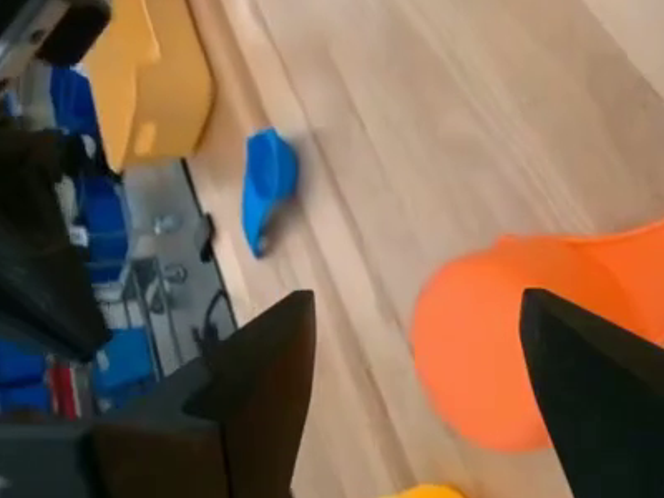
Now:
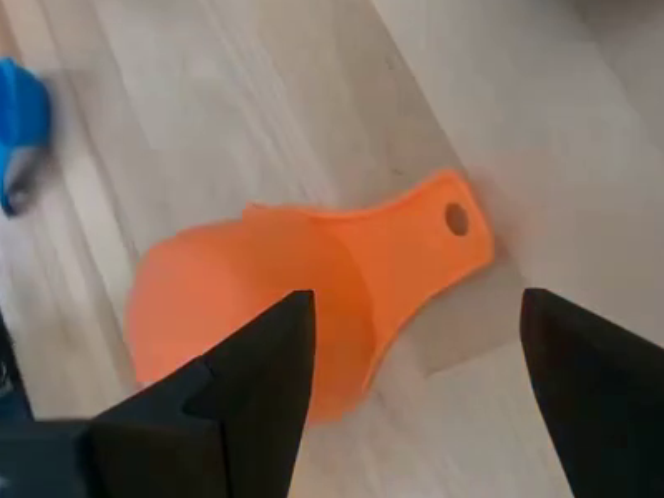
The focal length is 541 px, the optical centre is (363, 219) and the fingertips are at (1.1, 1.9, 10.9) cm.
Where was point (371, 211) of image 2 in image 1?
[635, 233]
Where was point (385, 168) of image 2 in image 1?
[647, 195]
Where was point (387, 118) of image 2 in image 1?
[647, 152]
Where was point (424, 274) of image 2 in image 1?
out of view
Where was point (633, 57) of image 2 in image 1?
out of view
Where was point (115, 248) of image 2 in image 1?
[359, 278]
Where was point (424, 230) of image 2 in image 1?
out of view
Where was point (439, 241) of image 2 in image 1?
out of view
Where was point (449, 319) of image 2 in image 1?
out of view
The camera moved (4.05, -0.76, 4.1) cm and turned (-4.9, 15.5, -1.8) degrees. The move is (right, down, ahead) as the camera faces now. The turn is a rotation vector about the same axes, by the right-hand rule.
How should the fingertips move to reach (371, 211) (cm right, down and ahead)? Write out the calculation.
Same point in image 1: (635, 233)
Lens distortion: small
Corrected for the turn = (635, 233) rotated by (4.9, -15.5, 1.8) degrees = (470, 193)
Disparity in x = 470 - 371 = 99 px
Pixels from centre = 470 - 363 = 107 px
Depth = (focal length × move right - pixels from centre × move ahead) / disparity = (541 × 4.05 - 107 × 4.1) / 99 = (2191.05 - 438.7) / 99 = 1752.35 / 99 = 17.7 cm
Right of the camera = (x - centre x) × depth / focal length = (371 - 363) × 17.7 / 541 = 0.3 cm
Down from the camera = (y - centre y) × depth / focal length = (211 - 219) × 17.7 / 541 = -0.3 cm
From the fingertips = (right, down, depth) - fingertips = (0.3, -0.3, 17.7) - (1.1, 1.9, 10.9) = (-0.8, -2.2, 6.8) cm
Between the fingers? no
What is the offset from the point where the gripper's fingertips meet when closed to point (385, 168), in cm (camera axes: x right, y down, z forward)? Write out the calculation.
Same point in image 1: (647, 195)
Lens distortion: small
Corrected for the turn = (647, 195) rotated by (4.9, -15.5, 1.8) degrees = (482, 159)
Disparity in x = 482 - 385 = 97 px
Pixels from centre = 482 - 363 = 119 px
Depth = (focal length × move right - pixels from centre × move ahead) / disparity = (541 × 4.05 - 119 × 4.1) / 97 = (2191.05 - 487.9) / 97 = 1703.15 / 97 = 17.6 cm
Right of the camera = (x - centre x) × depth / focal length = (385 - 363) × 17.6 / 541 = 0.7 cm
Down from the camera = (y - centre y) × depth / focal length = (168 - 219) × 17.6 / 541 = -1.7 cm
From the fingertips = (right, down, depth) - fingertips = (0.7, -1.7, 17.6) - (1.1, 1.9, 10.9) = (-0.4, -3.6, 6.7) cm
Between the fingers? no
